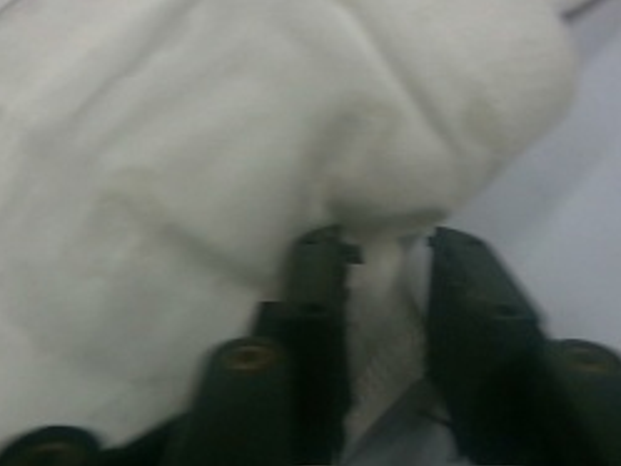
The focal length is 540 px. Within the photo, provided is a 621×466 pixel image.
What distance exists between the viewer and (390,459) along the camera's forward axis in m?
0.099

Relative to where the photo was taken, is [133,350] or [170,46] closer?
[133,350]

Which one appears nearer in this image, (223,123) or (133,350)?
(133,350)

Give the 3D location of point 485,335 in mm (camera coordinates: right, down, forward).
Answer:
(23, 14, 70)

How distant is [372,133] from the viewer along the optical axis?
10.8 cm

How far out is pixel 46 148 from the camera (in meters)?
0.132

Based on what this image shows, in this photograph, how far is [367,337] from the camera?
0.093 m

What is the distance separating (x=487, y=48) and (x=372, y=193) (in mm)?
38

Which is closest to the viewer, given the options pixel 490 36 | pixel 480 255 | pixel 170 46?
pixel 480 255

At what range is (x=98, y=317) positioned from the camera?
104mm

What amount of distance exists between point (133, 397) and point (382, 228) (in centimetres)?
5.5

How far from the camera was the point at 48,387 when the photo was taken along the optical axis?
0.101 meters

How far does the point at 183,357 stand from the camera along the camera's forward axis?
0.100m

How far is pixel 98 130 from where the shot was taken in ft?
0.429

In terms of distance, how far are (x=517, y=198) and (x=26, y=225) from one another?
0.346 ft

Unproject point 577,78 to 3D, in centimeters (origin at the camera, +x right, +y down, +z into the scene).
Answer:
(5.9, -3.4, 11.7)

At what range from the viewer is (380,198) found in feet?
0.335

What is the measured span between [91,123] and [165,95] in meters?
0.019

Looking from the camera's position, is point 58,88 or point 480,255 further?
point 58,88

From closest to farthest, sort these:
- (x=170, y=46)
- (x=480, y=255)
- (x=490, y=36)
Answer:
(x=480, y=255)
(x=490, y=36)
(x=170, y=46)

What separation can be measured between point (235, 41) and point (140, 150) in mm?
36

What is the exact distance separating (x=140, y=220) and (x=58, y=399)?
0.123 feet

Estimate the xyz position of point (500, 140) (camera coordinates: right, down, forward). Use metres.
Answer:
(0.036, -0.017, 0.102)
